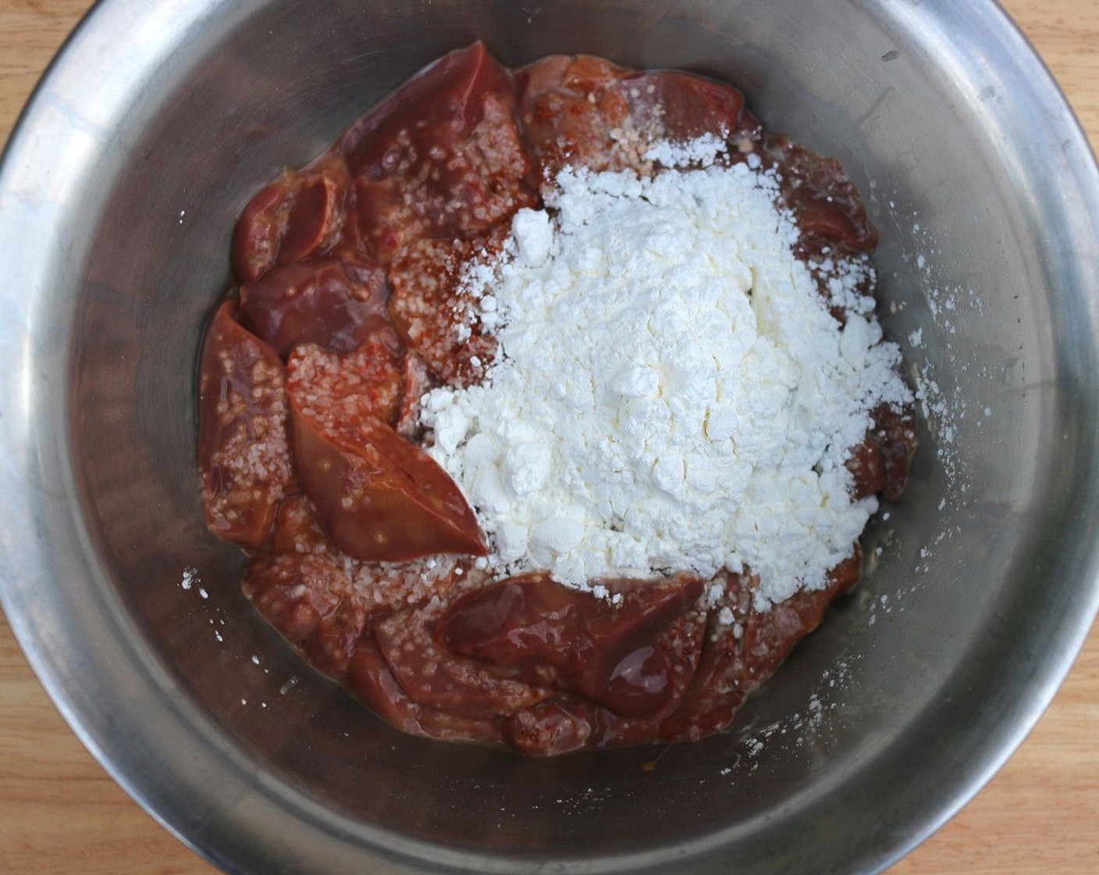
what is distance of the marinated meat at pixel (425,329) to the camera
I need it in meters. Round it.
Estimated at 0.28 m.
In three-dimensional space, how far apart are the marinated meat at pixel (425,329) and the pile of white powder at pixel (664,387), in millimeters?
Best guess: 58 mm.
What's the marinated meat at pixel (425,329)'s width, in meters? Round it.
The marinated meat at pixel (425,329): about 0.16 m.
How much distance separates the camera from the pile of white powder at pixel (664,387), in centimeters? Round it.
Close to 26 cm.
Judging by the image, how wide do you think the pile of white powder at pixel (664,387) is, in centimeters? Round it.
My estimate is 10 cm.
